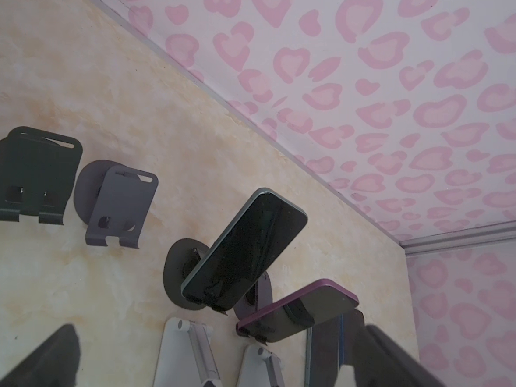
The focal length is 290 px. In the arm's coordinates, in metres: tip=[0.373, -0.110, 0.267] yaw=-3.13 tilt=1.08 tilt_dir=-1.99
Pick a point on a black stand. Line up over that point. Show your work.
Black stand: pixel (114, 189)
Spot straight below the gripper: (44, 336)
Gap right in the picture: about 0.026 m
Gap up in the picture: about 0.128 m
Picture right, in the arm's axes = (cos(yaw), sin(yaw)) = (cos(-3.13), sin(-3.13)) = (-1.000, -0.012)
Picture up, in the arm's axes = (-sin(yaw), cos(yaw)) = (0.012, -1.000)
Move = gap right * picture right + gap up * picture up = 0.026 * (-1.000, -0.012) + 0.128 * (0.012, -1.000) = (-0.024, -0.128) m
New position = tip + move = (0.373, -0.110) + (-0.024, -0.128) = (0.349, -0.238) m
Distance to move = sqrt((-0.024)^2 + (-0.128)^2) = 0.130 m
Lined up already (within 0.02 m)? 0.130 >= 0.02, so no
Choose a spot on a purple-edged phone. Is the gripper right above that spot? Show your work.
Purple-edged phone: pixel (321, 300)
Spot straight below the gripper: (44, 336)
Gap right in the picture: about 0.256 m
Gap up in the picture: about 0.032 m
Picture right, in the arm's axes = (cos(yaw), sin(yaw)) = (cos(-3.13), sin(-3.13)) = (-1.000, -0.012)
Picture up, in the arm's axes = (-sin(yaw), cos(yaw)) = (0.012, -1.000)
Move = gap right * picture right + gap up * picture up = 0.256 * (-1.000, -0.012) + 0.032 * (0.012, -1.000) = (-0.256, -0.035) m
New position = tip + move = (0.373, -0.110) + (-0.256, -0.035) = (0.117, -0.145) m
Distance to move = sqrt((-0.256)^2 + (-0.035)^2) = 0.258 m
Lined up (within 0.02 m)? 0.258 >= 0.02, so no
